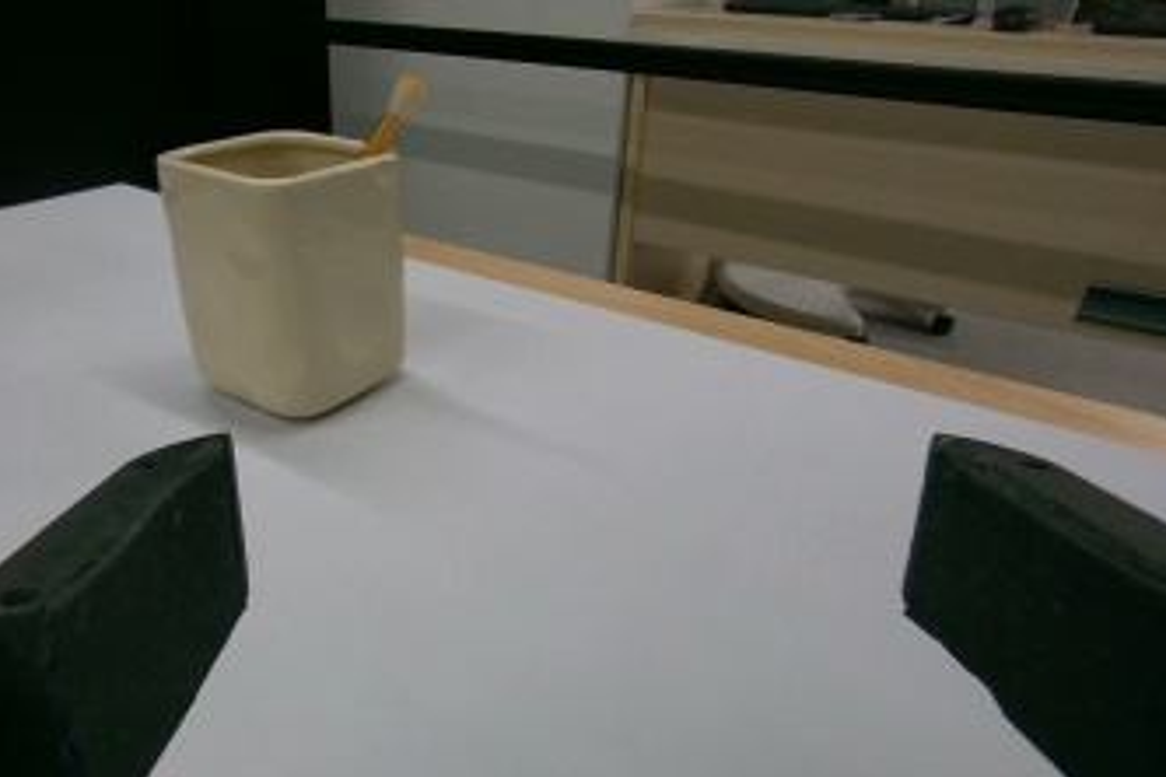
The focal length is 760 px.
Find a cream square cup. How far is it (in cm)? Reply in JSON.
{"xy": [281, 208], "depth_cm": 28.3}
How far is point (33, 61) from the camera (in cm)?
101.9
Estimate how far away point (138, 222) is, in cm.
59.9
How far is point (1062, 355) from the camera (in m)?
1.908
